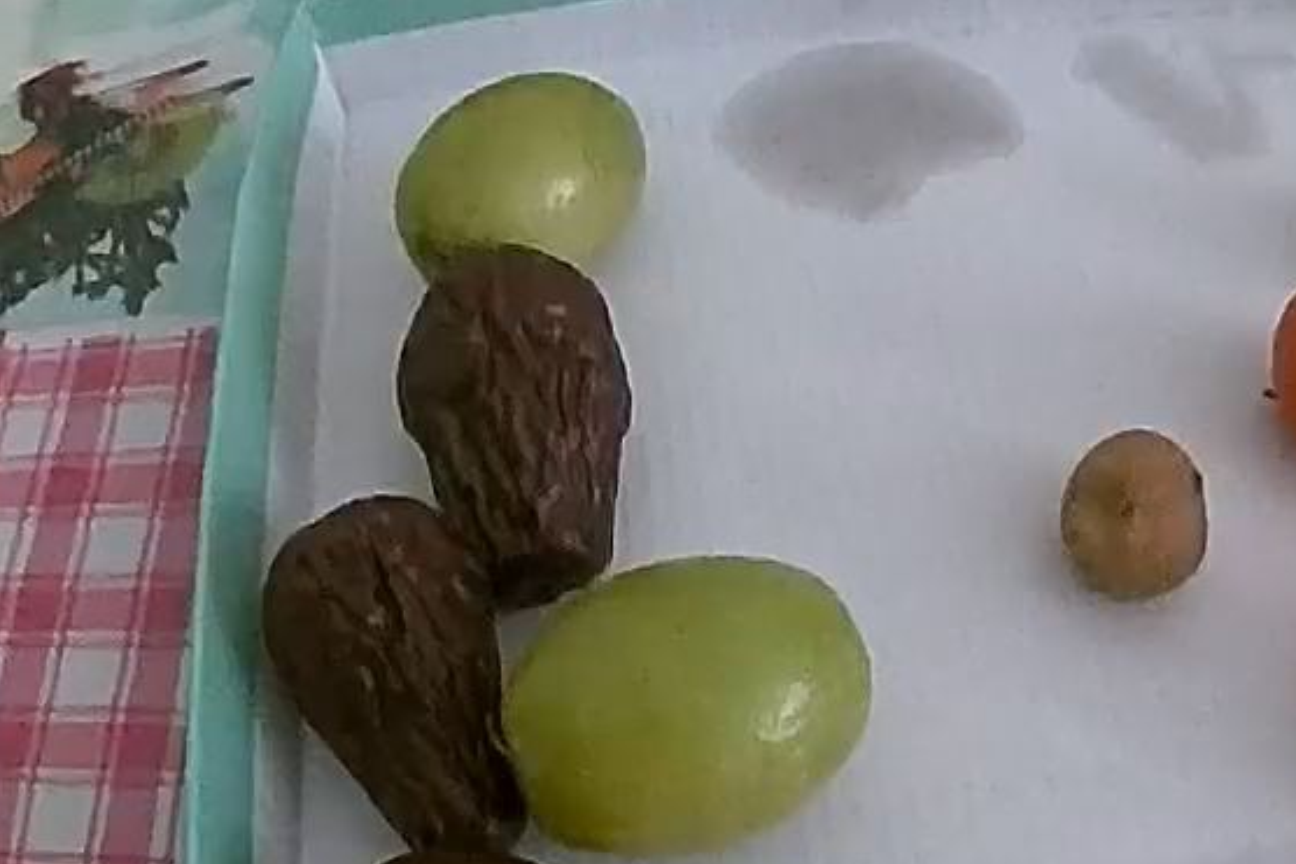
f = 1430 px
Camera-to-pale green round fruit at (695, 697) range (inches)?
7

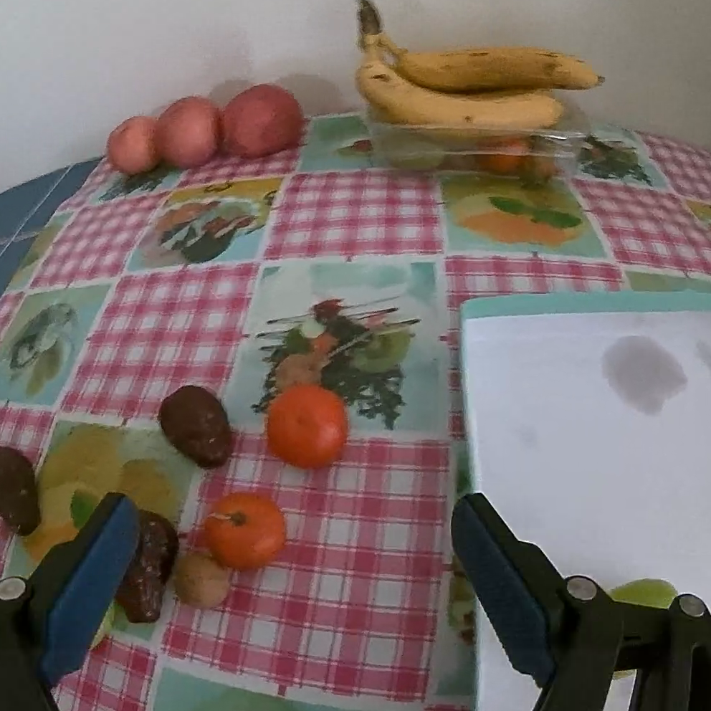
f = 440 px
Camera-to-orange fruit at (307, 425) range (inches)?
8

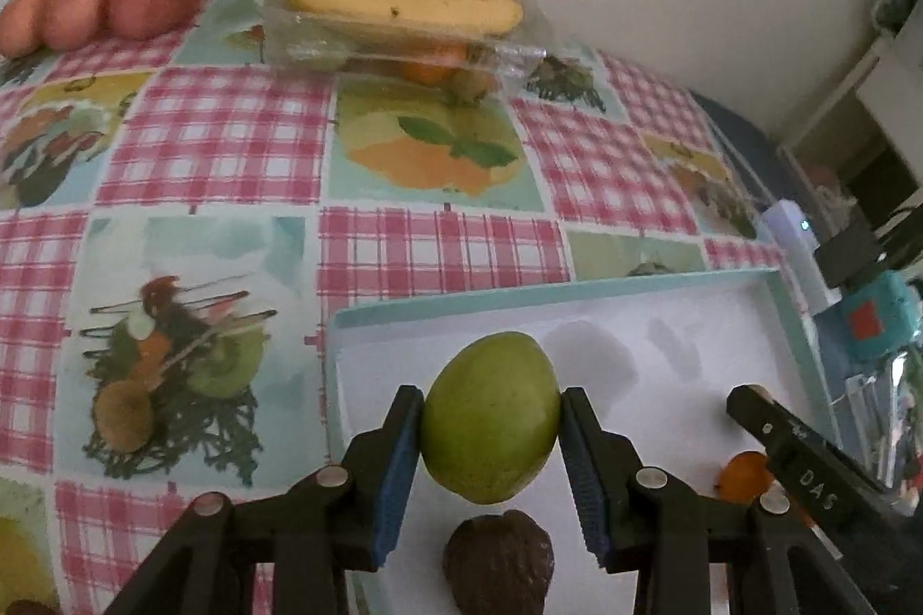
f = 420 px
Camera-to-dark brown wrinkled avocado at (499, 560) range (inches)?
4

